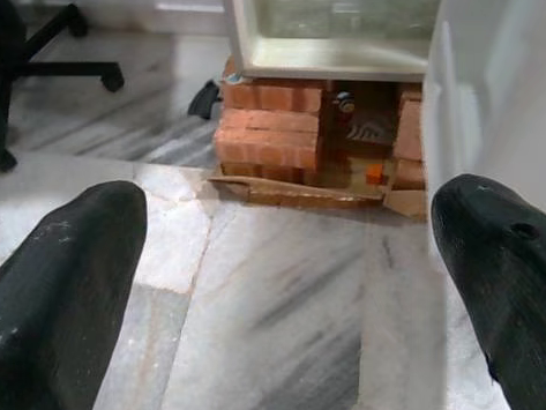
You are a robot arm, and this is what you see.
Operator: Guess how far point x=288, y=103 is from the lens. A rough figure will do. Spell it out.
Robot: ninety-three centimetres
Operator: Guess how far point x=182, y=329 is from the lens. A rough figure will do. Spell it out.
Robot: eighty-four centimetres
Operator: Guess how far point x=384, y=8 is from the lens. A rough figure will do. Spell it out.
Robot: eighty-three centimetres
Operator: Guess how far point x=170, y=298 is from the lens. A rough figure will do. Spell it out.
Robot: eighty-seven centimetres
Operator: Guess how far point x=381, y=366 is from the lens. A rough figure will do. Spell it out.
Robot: seventy-seven centimetres
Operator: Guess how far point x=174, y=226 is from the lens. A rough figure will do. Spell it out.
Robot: ninety-six centimetres
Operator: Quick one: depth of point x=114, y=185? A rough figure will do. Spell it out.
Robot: nine centimetres
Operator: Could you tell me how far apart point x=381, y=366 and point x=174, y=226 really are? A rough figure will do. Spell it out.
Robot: forty-seven centimetres
